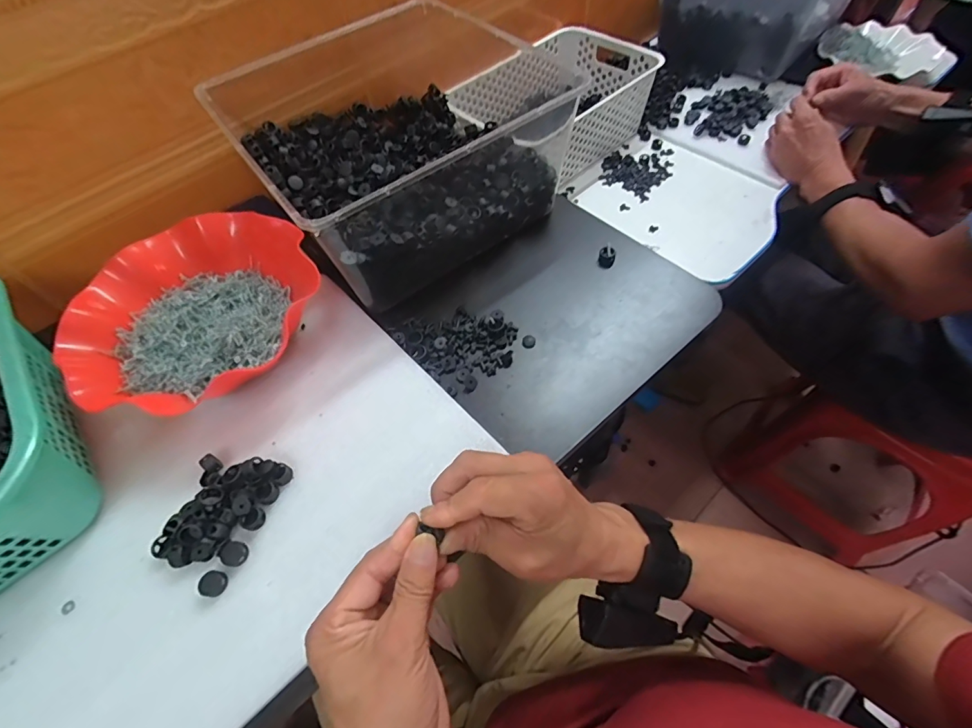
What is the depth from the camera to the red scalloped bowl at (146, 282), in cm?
42.8
